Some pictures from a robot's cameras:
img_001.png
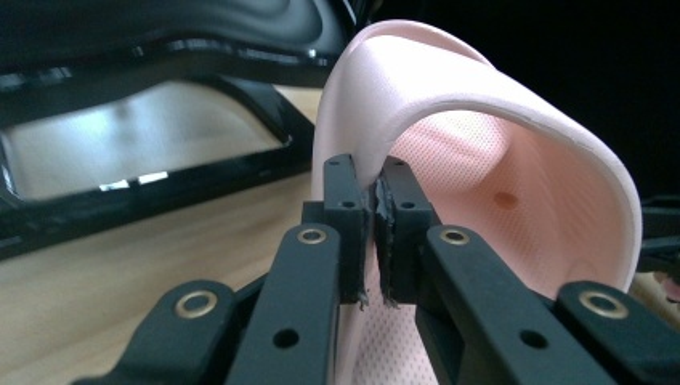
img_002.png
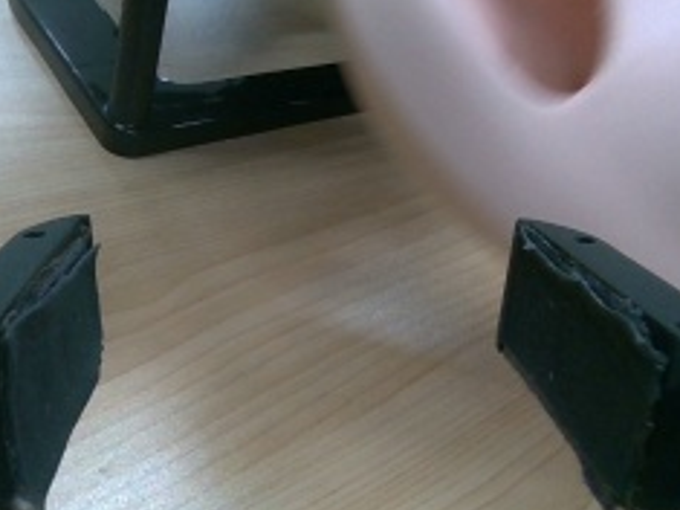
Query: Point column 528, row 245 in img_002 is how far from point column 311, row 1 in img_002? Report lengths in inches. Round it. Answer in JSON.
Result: {"result_in": 14}
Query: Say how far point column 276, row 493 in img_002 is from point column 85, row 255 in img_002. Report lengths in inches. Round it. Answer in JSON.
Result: {"result_in": 4}
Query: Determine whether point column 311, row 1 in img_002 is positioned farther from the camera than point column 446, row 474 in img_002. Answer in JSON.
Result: {"result": true}
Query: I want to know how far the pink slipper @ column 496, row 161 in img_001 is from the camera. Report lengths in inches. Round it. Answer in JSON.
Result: {"result_in": 8}
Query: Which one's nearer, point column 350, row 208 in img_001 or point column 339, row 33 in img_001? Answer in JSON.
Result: {"result": "point column 350, row 208 in img_001"}
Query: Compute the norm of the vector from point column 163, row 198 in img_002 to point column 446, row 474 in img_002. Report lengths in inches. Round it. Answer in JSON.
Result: {"result_in": 6}
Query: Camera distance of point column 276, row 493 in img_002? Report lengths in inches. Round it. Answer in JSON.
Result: {"result_in": 7}
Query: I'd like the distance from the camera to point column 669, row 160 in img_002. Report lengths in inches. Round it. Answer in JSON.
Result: {"result_in": 6}
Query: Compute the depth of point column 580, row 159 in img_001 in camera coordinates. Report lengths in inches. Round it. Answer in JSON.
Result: {"result_in": 5}
